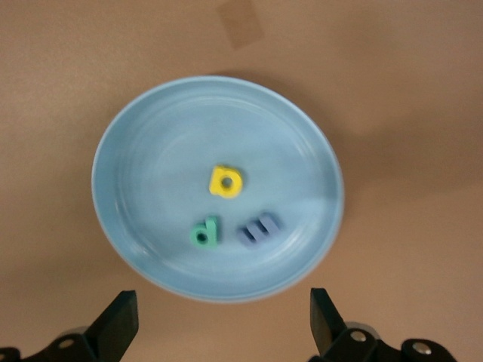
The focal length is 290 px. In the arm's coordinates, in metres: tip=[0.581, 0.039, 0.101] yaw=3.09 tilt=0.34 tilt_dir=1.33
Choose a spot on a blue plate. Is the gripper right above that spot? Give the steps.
Blue plate: pixel (151, 165)
Where the gripper would land: (239, 207)
Gap right in the image: about -0.073 m
Gap up in the image: about 0.039 m
Image right, in the arm's axes = (cos(yaw), sin(yaw)) = (cos(3.09), sin(3.09)) = (-0.999, 0.052)
Image up, in the arm's axes = (-sin(yaw), cos(yaw)) = (-0.052, -0.999)
Move = gap right * image right + gap up * image up = -0.073 * (-0.999, 0.052) + 0.039 * (-0.052, -0.999) = (0.071, -0.043) m
Target = tip + move = (0.581, 0.039) + (0.071, -0.043) = (0.652, -0.004) m
Length of the move = sqrt(0.071^2 + (-0.043)^2) = 0.083 m
Lined up (within 0.02 m)? 0.083 >= 0.02, so no
